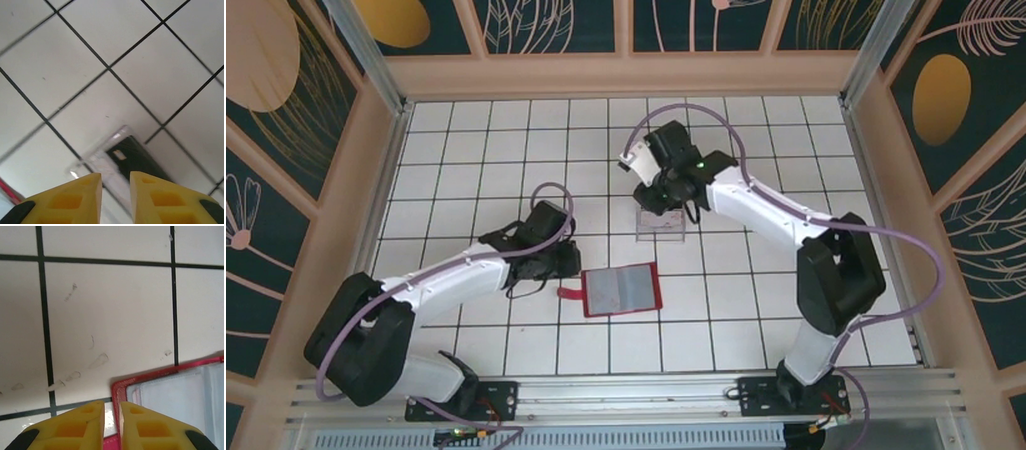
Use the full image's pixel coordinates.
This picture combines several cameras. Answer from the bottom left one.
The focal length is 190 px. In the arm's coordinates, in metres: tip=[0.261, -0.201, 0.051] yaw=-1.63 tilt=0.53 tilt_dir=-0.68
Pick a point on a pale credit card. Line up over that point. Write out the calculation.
Pale credit card: pixel (135, 396)
Where the gripper would land: (91, 387)
Error right in the image ≈ 0.034 m
Error up in the image ≈ -0.010 m
Image right, in the arm's axes = (cos(yaw), sin(yaw)) = (cos(-1.63), sin(-1.63)) = (-0.059, -0.998)
Image up, in the arm's axes = (-sin(yaw), cos(yaw)) = (0.998, -0.059)
Move = error right × image right + error up × image up = 0.034 × (-0.059, -0.998) + (-0.010) × (0.998, -0.059) = (-0.012, -0.033) m
Goal = tip + move = (0.261, -0.201) + (-0.012, -0.033) = (0.249, -0.234) m
Distance to move = √((-0.012)² + (-0.033)²) = 0.035 m
Lined up before moving (within 0.02 m)? 0.035 ≥ 0.02, so no
